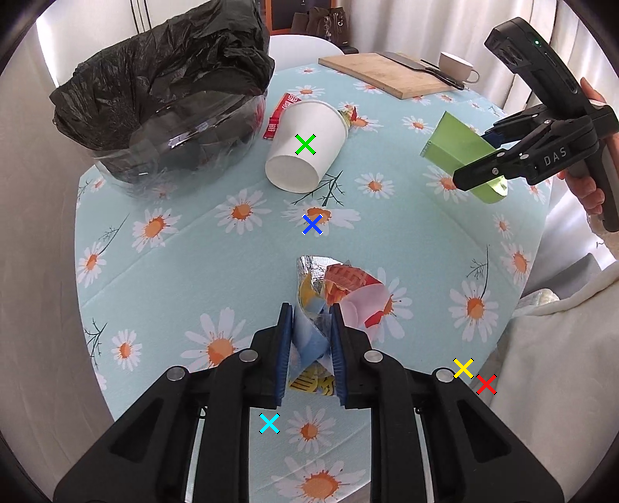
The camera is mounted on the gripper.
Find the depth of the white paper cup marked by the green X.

about 19.8 centimeters

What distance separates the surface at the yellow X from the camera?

about 15.4 centimeters

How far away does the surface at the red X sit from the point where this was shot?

about 14.4 centimeters

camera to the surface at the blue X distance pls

about 22.1 centimeters

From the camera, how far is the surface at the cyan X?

about 14.0 centimeters

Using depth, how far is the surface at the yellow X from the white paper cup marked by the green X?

about 24.2 centimeters

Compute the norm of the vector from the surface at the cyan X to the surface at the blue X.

about 17.5 centimeters

